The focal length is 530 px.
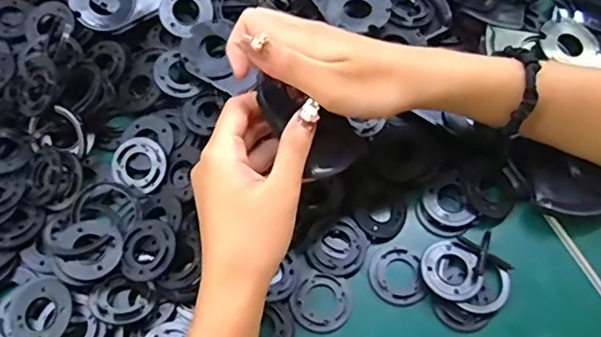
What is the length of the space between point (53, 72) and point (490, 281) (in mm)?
363

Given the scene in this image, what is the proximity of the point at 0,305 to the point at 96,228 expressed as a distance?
0.277ft

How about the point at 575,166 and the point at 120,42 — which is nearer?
the point at 575,166

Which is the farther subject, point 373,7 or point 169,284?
point 373,7

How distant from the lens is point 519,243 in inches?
15.76

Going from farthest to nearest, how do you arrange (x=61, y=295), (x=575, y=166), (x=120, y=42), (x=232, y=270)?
(x=120, y=42), (x=575, y=166), (x=61, y=295), (x=232, y=270)

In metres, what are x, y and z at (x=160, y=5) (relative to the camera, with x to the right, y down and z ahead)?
(-0.119, -0.138, 0.447)

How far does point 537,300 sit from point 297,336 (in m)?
0.177

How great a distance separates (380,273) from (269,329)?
9.0 centimetres

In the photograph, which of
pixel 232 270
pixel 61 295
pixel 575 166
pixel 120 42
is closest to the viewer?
pixel 232 270

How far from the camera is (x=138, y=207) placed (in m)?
0.392

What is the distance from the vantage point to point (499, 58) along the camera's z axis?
0.349 m

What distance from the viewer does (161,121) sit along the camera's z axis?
422mm

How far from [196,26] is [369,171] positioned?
7.40 inches

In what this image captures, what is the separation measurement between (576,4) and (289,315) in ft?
1.215

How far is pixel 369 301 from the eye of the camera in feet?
1.244

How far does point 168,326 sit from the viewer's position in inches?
14.47

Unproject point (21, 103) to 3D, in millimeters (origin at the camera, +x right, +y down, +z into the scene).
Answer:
(-215, -50, 409)

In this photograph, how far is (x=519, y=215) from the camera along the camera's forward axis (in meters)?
0.406

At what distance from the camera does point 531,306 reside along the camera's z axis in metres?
0.384

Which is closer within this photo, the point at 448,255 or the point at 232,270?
the point at 232,270

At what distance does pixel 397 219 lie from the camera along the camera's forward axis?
398mm

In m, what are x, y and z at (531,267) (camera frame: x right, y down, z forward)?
(0.172, 0.074, 0.393)
